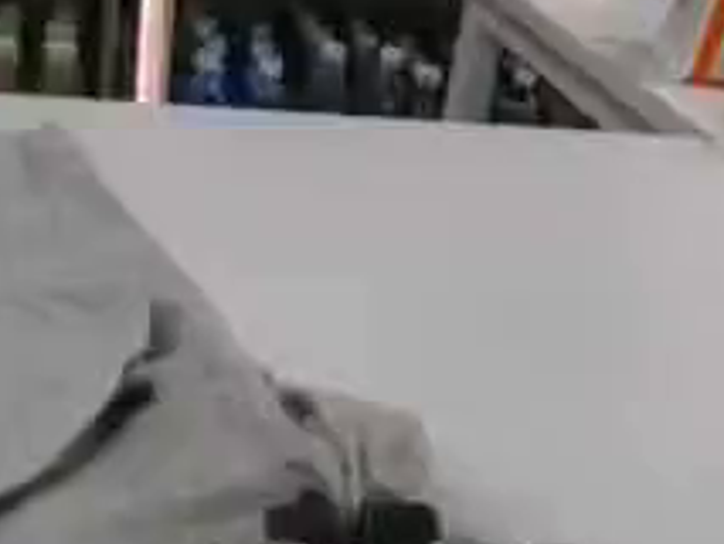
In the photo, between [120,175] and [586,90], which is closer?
[120,175]

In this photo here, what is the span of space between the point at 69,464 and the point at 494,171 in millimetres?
365

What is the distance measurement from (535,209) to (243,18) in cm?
105.0

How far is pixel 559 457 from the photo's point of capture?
42.1 cm

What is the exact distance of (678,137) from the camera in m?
0.779

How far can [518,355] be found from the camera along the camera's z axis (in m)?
0.482

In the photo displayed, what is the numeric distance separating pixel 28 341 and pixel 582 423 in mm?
216

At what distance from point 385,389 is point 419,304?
7.4 centimetres

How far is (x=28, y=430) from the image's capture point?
1.216ft

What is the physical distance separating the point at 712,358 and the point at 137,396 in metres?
0.261

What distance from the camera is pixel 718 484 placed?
1.389 ft

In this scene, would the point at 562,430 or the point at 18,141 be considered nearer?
the point at 562,430

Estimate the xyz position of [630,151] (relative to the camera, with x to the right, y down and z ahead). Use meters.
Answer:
(0.173, -0.077, 0.733)

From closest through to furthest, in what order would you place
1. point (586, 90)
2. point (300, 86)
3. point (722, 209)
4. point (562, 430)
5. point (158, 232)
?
point (562, 430) < point (158, 232) < point (722, 209) < point (586, 90) < point (300, 86)

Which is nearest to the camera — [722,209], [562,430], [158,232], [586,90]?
[562,430]

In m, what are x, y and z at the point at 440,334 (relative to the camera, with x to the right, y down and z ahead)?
(0.033, 0.027, 0.485)

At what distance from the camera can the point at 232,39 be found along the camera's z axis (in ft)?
5.064

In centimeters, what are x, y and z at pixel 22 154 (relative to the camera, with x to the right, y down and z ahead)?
(-16.9, -5.8, 55.3)

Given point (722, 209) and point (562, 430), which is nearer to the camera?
point (562, 430)

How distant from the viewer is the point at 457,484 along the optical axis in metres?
0.397

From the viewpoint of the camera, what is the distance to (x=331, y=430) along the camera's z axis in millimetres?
391

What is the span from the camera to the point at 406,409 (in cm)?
42.7

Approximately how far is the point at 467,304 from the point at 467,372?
5.8 centimetres
